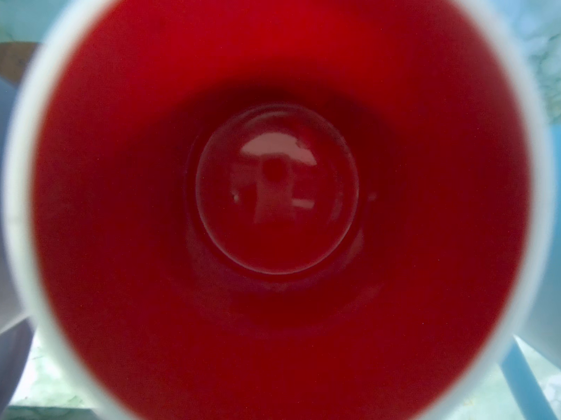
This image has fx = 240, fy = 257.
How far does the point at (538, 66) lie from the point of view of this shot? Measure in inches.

About 5.3in

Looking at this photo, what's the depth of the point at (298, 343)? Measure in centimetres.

About 6.5cm

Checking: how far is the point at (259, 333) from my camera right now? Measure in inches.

About 2.7in

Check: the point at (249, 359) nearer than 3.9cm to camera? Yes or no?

No

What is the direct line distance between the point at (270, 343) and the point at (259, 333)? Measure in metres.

About 0.005m

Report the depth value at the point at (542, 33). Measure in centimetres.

About 13.1cm

